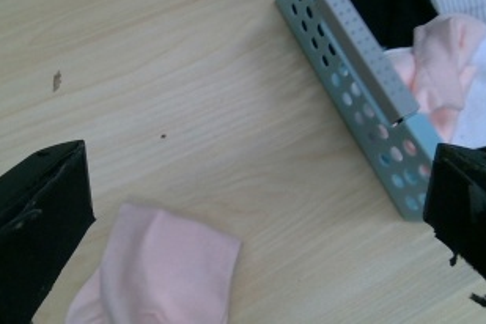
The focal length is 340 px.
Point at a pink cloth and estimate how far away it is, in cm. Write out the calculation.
Location: (161, 280)
Opposite edges: (101, 263), (230, 286)
Size in the image = √((230 − 101)² + (286 − 263)²) = 131 px
Physical size ≈ 8.2 cm
Distance = focal length × physical size ÷ size in the image = 340 × 8.2 ÷ 131 = 21.3 cm
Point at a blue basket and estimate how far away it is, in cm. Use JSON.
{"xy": [387, 107], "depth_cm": 16.3}
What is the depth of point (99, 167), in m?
0.230
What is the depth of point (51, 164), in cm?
7.7
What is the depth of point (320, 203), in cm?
22.8
